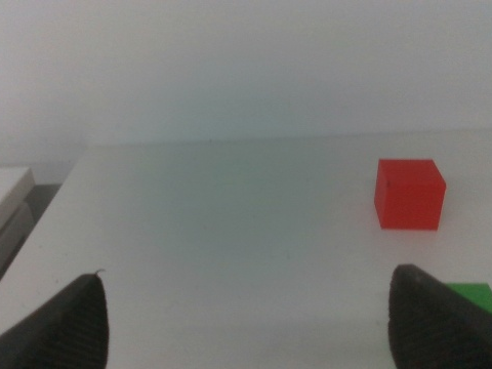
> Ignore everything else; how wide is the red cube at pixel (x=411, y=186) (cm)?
Around 6.2 cm
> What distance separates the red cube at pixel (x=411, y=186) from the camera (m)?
Around 0.428 m
